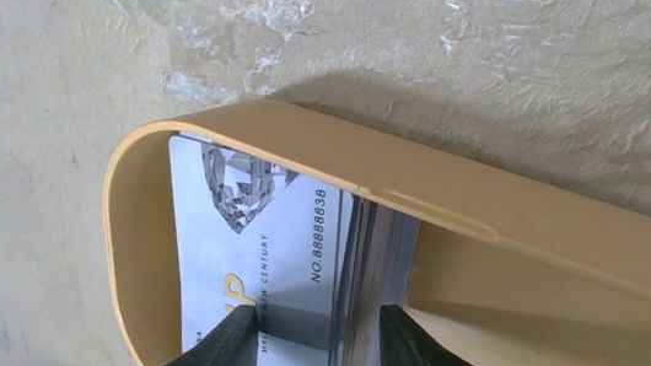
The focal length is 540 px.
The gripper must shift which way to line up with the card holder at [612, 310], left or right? right
